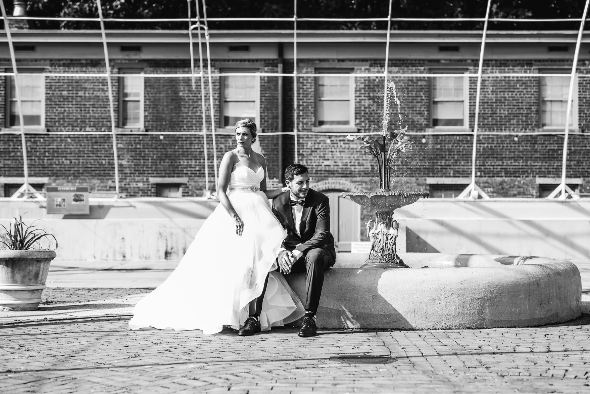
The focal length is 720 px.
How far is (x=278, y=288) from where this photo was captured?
272 inches

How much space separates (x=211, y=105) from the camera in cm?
1928

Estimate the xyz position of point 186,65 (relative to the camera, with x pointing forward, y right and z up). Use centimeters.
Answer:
(2129, -321, 389)

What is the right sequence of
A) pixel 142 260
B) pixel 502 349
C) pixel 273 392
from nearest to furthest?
pixel 273 392
pixel 502 349
pixel 142 260

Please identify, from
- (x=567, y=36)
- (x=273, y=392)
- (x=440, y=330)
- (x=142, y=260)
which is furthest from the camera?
(x=567, y=36)

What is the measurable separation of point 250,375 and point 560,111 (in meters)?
18.7

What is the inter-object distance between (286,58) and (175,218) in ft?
20.8

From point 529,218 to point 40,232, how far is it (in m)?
11.7

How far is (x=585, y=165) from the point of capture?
68.7 feet

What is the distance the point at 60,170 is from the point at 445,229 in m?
11.4

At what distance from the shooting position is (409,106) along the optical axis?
2115 centimetres

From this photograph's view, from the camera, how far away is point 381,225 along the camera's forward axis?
845 cm

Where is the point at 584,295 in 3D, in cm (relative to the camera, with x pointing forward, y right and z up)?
(975, 394, -134)

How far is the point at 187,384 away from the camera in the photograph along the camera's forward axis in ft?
14.9

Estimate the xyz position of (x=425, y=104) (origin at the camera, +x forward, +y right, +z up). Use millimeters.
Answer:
(21111, 3844, 2712)

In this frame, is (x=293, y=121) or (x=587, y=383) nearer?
(x=587, y=383)

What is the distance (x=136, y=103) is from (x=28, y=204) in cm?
496

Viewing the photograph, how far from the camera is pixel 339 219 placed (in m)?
20.8

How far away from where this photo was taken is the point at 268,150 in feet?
69.0

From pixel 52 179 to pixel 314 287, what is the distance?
16.4 meters

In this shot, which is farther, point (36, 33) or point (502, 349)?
point (36, 33)

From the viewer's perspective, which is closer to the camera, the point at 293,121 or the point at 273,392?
the point at 273,392

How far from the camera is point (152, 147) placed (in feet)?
69.5
